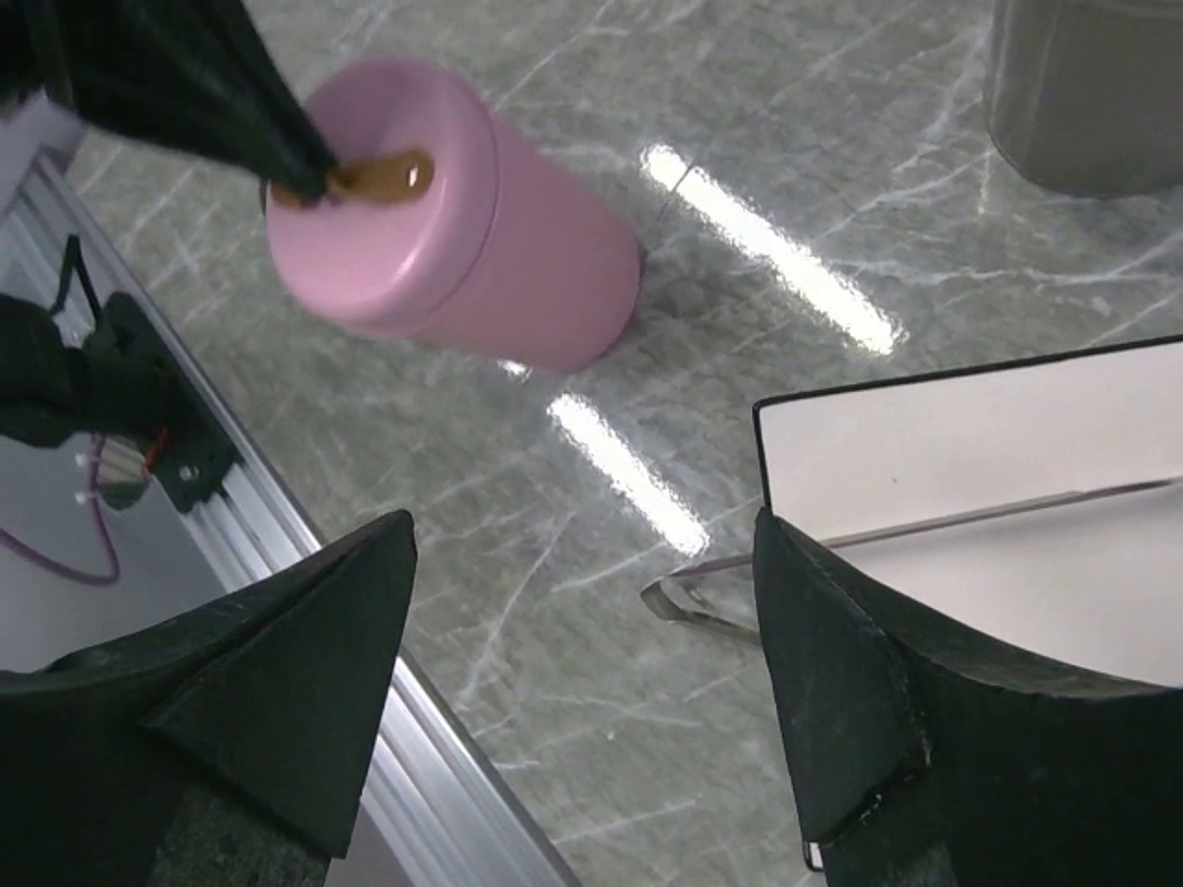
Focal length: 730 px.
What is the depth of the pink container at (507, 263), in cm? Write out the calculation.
True size ~ 8.9 cm
Edges: (415, 339), (503, 125)
Size in the image = sqrt((503 - 415)**2 + (339 - 125)**2) = 231 px
Depth = focal length * true size / size in the image = 730 * 8.9 / 231 = 28.1 cm
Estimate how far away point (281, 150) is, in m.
0.258
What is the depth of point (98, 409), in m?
0.503
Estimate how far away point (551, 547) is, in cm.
41.5
